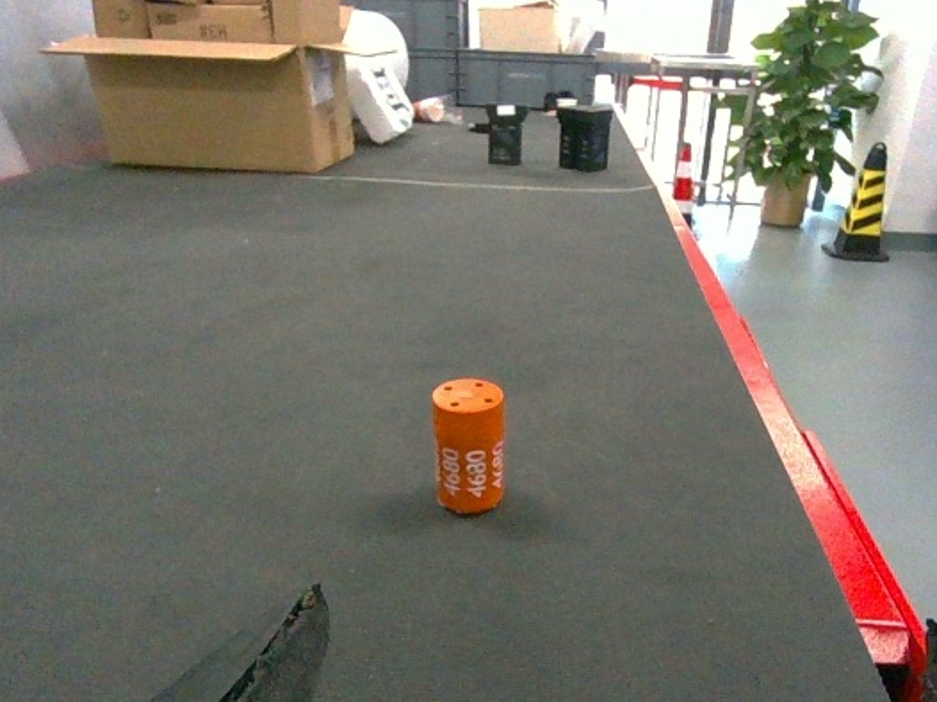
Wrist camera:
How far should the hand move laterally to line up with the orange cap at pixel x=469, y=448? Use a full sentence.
The left/right displacement of the orange cap at pixel x=469, y=448 relative to the tool tip is 2.3 inches left.
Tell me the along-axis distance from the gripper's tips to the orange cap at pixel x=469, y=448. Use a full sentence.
Looking down the gripper's axis, the fingertips are behind the orange cap at pixel x=469, y=448 by 11.7 inches.
